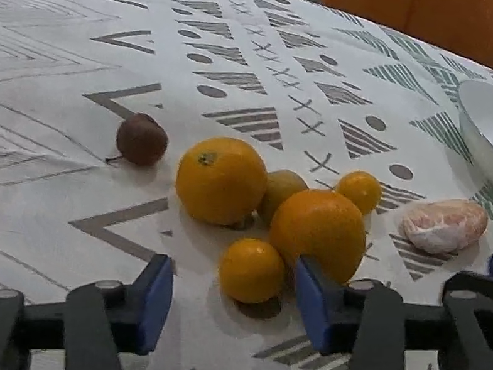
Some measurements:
### Width across the small orange seen at (250, 271), please. I need it in millimetres. Reply in plain English.
I'd put it at 25 millimetres.

### Of the small orange seen at (250, 271) and the small round yellow-brown fruit seen at (278, 180), which sits deeper in the scene? Reply in plain English.
The small round yellow-brown fruit is the more distant one.

